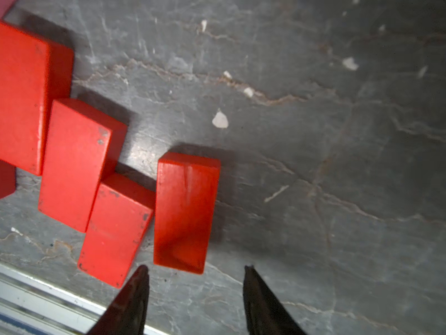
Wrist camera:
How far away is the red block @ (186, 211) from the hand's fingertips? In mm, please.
Measured at the fingertips, my distance to the red block @ (186, 211) is 32 millimeters.

